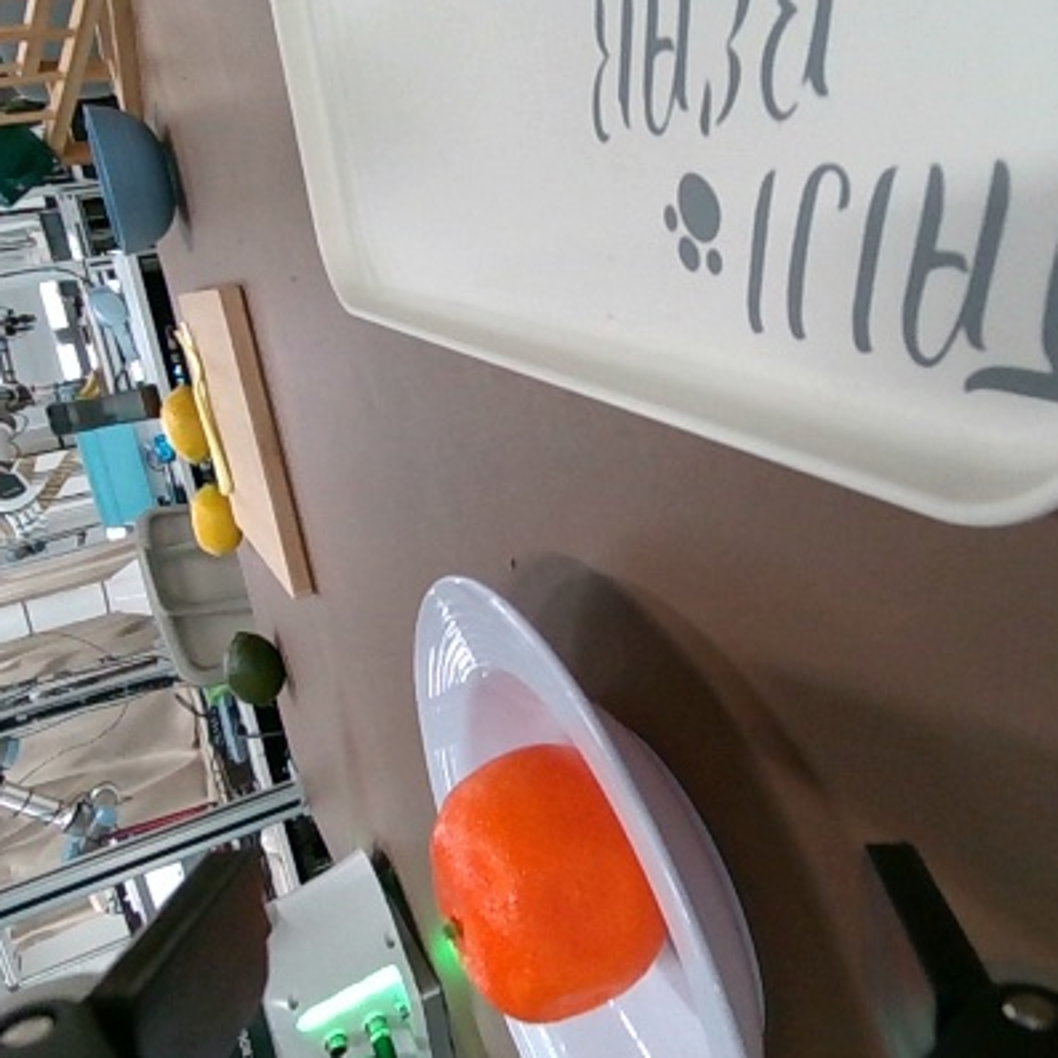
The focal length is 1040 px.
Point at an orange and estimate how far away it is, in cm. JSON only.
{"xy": [547, 896], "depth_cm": 26.2}
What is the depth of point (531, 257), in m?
0.271
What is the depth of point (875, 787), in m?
0.198
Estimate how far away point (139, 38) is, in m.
0.910
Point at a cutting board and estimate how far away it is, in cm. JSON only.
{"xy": [214, 315], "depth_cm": 79.5}
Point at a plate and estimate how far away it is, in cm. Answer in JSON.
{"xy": [670, 1048], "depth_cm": 30.6}
